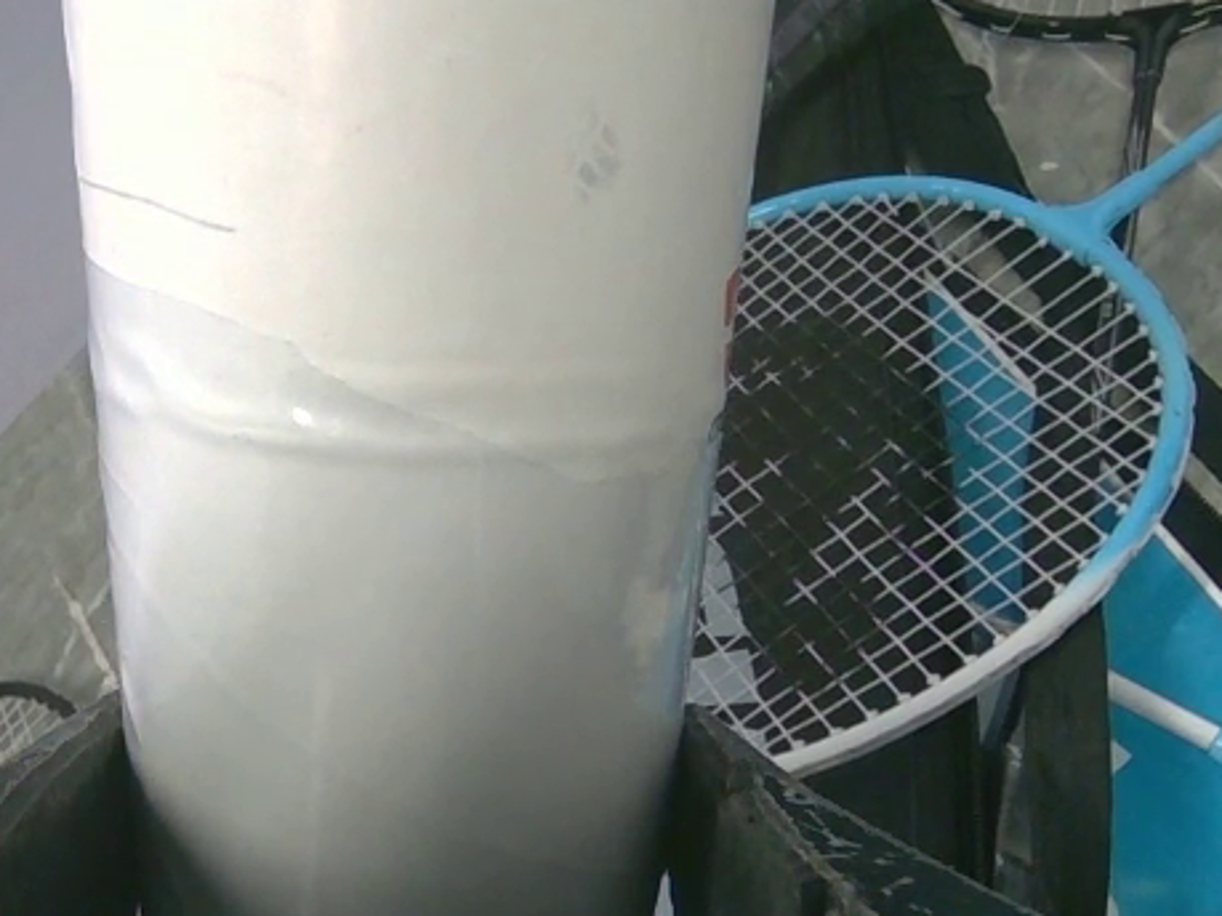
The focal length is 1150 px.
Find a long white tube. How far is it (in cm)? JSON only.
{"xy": [411, 131], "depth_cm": 8.5}
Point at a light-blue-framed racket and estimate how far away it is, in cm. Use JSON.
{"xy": [930, 531], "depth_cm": 31.8}
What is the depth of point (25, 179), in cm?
56.6
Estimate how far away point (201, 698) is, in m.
0.108
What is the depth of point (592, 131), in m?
0.088
